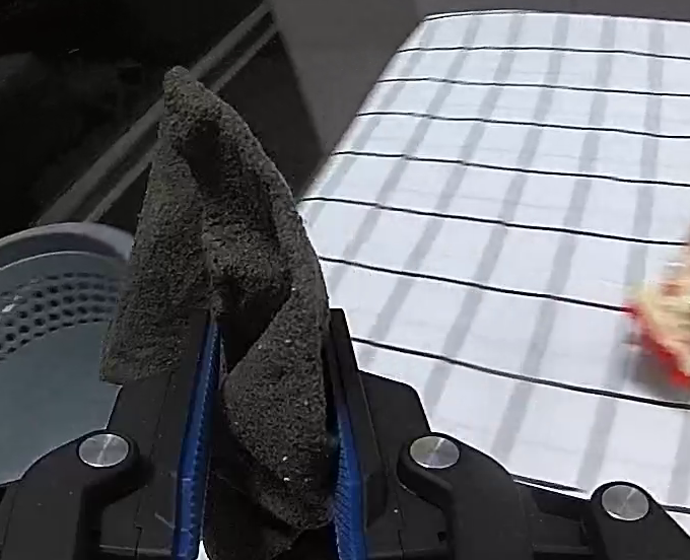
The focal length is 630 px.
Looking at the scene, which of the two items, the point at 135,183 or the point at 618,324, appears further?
the point at 135,183

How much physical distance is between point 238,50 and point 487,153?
510 millimetres

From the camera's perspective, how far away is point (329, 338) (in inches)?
4.41

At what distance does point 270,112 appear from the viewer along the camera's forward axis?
2.855 ft

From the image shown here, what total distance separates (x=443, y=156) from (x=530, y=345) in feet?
0.516

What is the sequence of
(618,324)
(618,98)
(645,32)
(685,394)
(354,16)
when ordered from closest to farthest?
(685,394) < (618,324) < (618,98) < (645,32) < (354,16)

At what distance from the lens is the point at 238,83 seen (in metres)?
0.794

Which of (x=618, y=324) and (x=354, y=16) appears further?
(x=354, y=16)

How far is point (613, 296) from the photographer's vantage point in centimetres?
28.9

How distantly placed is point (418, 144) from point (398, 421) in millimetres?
339

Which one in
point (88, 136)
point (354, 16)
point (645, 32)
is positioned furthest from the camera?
point (354, 16)

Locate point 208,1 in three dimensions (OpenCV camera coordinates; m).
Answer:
(-0.167, -0.346, 0.710)

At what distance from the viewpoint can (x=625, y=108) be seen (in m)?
0.381

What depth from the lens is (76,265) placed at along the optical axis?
0.416 metres

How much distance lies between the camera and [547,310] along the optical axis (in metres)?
0.296

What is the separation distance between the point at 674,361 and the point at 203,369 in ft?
0.683

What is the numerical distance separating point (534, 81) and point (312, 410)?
1.285ft

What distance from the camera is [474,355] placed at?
29.0cm

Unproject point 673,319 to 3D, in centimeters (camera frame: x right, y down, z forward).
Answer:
(13.7, 2.0, 23.4)

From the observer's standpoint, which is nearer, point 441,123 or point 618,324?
point 618,324

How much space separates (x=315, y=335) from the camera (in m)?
0.107

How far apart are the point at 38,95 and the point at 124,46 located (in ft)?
0.413

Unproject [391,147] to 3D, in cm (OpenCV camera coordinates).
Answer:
(3.2, -8.9, 41.7)
